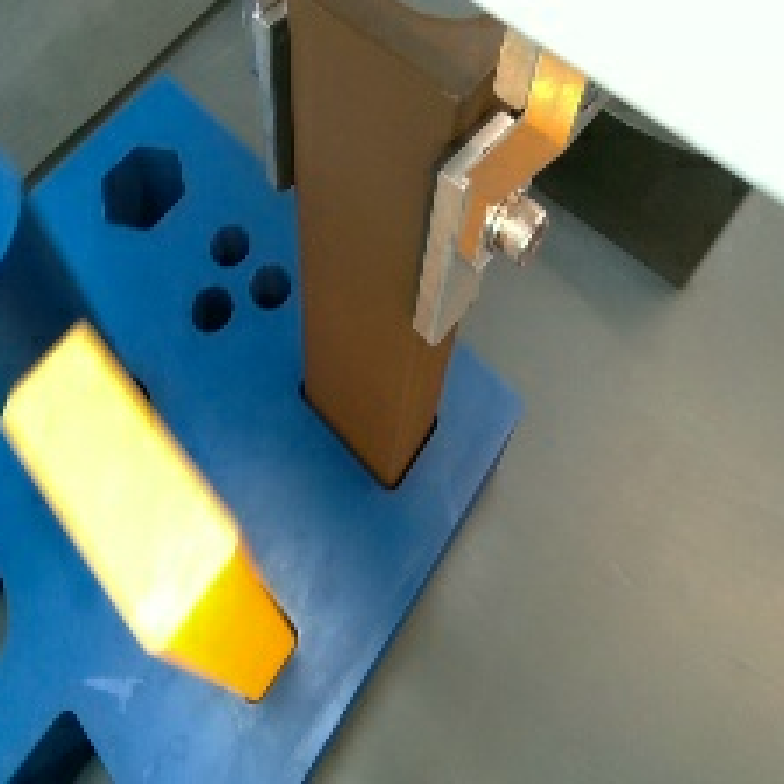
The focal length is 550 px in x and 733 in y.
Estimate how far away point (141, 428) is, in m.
0.110
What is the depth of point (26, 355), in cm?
14.8
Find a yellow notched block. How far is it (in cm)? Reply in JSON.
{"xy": [148, 523], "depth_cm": 10.3}
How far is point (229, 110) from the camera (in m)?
0.359
